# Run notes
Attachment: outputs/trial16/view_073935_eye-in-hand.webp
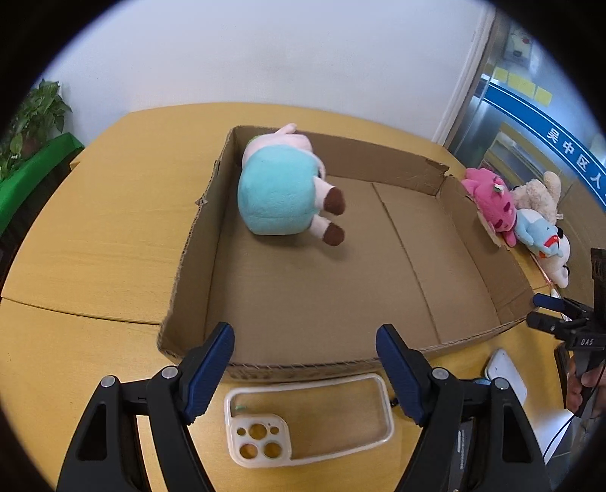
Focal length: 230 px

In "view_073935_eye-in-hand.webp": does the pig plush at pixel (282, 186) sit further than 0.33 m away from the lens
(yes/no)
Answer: No
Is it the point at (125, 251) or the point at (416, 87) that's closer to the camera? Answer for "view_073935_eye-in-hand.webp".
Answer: The point at (125, 251)
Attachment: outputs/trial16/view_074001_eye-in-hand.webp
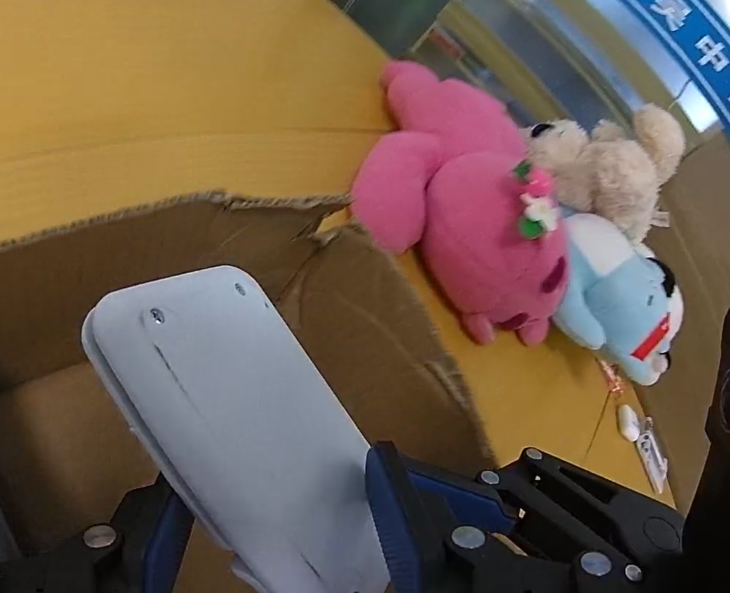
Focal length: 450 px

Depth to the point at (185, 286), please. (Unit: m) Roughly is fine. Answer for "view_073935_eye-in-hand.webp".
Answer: Around 0.16 m
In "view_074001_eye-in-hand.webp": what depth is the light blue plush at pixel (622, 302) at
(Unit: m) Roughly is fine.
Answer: Around 0.37 m
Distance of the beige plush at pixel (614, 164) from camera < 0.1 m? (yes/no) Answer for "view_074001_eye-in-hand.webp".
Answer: No
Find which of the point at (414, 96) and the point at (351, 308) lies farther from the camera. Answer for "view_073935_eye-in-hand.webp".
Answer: The point at (414, 96)
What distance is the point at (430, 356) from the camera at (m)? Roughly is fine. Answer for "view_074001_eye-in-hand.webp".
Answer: Around 0.19 m
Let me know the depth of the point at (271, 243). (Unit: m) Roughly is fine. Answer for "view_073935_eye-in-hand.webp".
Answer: Around 0.27 m
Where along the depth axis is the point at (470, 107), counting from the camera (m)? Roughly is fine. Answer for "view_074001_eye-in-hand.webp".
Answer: Around 0.38 m
